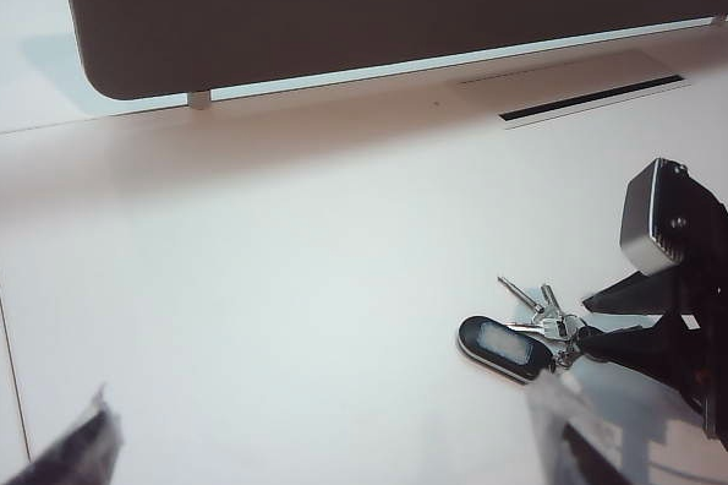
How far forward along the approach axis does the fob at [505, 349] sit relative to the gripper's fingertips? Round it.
0.23 metres
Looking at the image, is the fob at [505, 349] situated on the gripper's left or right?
right
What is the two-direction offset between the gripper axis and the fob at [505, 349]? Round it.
right: 0.10 metres, down: 0.19 metres
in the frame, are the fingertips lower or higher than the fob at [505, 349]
lower
